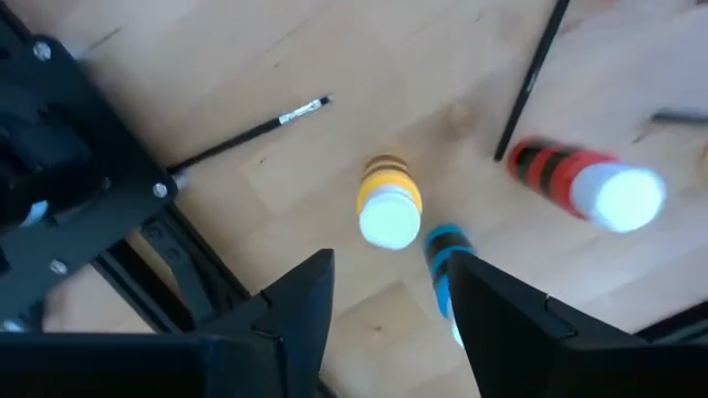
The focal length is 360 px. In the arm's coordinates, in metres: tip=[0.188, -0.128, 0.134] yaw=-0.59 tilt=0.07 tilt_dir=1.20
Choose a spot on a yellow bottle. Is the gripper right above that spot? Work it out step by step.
Yellow bottle: pixel (388, 207)
Spot straight below the gripper: (382, 212)
Gap right in the image ≈ 0.003 m
Gap up in the image ≈ 0.002 m
Image right, in the arm's axes = (cos(yaw), sin(yaw)) = (cos(-0.59), sin(-0.59)) = (0.831, -0.556)
Image up, in the arm's axes = (-sin(yaw), cos(yaw)) = (0.556, 0.831)
Move = gap right × image right + gap up × image up = 0.003 × (0.831, -0.556) + 0.002 × (0.556, 0.831) = (0.004, 0.000) m
Target = tip + move = (0.188, -0.128) + (0.004, 0.000) = (0.192, -0.128) m
Length of the move = √(0.004² + 0.000²) = 0.004 m
Lined up (within 0.02 m)? 0.004 < 0.02, so yes
